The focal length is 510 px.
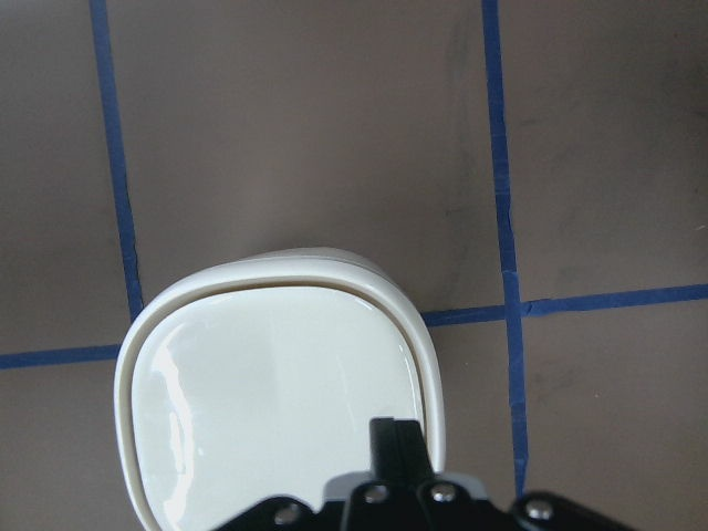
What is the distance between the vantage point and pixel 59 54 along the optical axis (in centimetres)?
31.6

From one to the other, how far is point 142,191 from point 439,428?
0.773 ft

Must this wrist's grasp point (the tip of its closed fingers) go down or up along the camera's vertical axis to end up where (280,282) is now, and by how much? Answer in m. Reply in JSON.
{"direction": "up", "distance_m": 0.052}

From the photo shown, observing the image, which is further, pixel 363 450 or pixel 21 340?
pixel 21 340

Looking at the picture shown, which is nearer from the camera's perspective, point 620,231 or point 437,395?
point 437,395

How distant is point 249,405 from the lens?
205 mm

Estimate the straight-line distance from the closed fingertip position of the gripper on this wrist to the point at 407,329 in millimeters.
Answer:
54

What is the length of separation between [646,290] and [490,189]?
123 millimetres

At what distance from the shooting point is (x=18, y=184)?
0.323m

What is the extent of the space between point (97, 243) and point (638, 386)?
1.204ft

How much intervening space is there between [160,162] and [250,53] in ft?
0.289

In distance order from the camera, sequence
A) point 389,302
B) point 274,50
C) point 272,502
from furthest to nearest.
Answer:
point 274,50 > point 389,302 > point 272,502

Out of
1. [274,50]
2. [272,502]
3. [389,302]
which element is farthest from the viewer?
[274,50]

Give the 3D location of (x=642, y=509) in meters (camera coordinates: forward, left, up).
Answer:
(0.349, -0.194, -0.170)

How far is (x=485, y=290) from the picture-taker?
333mm

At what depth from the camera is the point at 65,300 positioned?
1.087 feet

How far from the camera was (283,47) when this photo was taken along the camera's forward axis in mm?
316

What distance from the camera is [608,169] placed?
32.5 centimetres

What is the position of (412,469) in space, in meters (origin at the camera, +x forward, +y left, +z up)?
(0.126, -0.013, -0.051)

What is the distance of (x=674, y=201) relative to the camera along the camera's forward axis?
328 mm

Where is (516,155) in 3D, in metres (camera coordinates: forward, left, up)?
(0.324, -0.098, 0.068)

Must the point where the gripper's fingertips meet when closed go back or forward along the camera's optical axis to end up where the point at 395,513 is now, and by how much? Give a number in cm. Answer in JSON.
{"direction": "back", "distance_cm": 5.3}

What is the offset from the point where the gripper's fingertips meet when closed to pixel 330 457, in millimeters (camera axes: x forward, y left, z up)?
(52, 23, -21)

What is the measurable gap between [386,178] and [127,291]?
0.182 meters

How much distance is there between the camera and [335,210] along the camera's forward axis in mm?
327

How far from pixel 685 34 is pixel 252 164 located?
0.927 feet

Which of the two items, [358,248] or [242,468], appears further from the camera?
[358,248]
